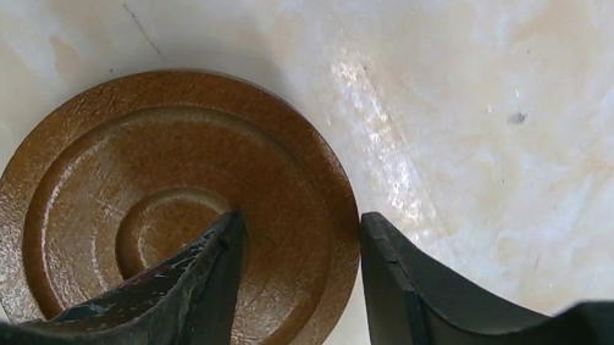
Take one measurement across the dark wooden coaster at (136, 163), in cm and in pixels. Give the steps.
Actual span ≈ 10.6 cm
Edge pixels: (12, 158), (352, 284)
Span in the image = √((352 − 12)² + (284 − 158)²) = 363 px
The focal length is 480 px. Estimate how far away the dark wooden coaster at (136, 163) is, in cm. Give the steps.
Distance = focal length × actual span ÷ span in the image = 480 × 10.6 ÷ 363 = 14.0 cm
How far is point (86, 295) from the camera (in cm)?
14.4
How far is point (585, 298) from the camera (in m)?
0.18
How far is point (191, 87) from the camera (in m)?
0.13
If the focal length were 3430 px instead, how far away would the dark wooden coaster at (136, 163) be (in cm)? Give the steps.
Distance = focal length × actual span ÷ span in the image = 3430 × 10.6 ÷ 363 = 100.2 cm
